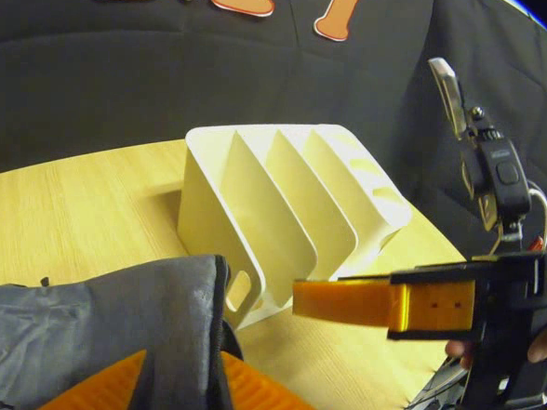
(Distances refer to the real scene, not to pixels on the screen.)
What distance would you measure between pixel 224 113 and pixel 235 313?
551 millimetres

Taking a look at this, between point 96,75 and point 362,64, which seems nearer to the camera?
point 96,75

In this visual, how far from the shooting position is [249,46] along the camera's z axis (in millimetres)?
595

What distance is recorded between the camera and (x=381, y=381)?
380 millimetres

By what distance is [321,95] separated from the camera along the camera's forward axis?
0.85 meters

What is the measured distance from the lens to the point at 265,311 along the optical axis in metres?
0.40

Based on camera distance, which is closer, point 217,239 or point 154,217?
point 217,239

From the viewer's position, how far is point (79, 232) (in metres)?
0.40

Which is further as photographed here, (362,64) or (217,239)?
(362,64)

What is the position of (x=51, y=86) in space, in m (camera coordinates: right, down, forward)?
(-0.365, -0.262, 0.384)

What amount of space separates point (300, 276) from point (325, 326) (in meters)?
0.12

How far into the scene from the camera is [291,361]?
362 mm

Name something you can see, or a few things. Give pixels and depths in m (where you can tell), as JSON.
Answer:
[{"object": "grey schoolbag", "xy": [54, 346], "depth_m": 0.219}, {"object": "bookshelf", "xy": [286, 196]}, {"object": "wooden table", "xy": [73, 205], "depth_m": 0.437}]

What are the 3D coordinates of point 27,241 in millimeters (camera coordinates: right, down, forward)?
(-378, 56, 344)

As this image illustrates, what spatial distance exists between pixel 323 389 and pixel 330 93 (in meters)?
0.86

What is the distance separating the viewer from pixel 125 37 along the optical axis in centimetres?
40.9

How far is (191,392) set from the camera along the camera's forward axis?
94mm

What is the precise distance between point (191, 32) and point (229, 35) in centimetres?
9.1
